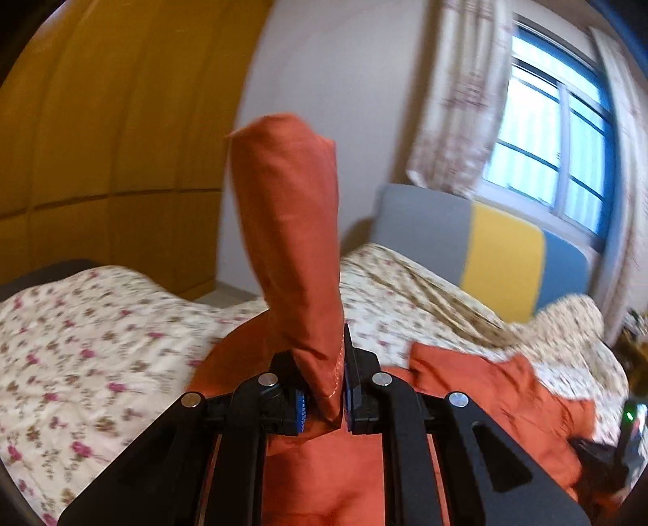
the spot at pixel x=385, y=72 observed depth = 97.1 cm
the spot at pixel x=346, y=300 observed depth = 64.1 cm
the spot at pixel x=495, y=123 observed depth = 77.3 cm
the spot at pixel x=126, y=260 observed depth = 85.0 cm
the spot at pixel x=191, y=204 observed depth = 118.6 cm
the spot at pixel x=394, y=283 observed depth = 86.4 cm
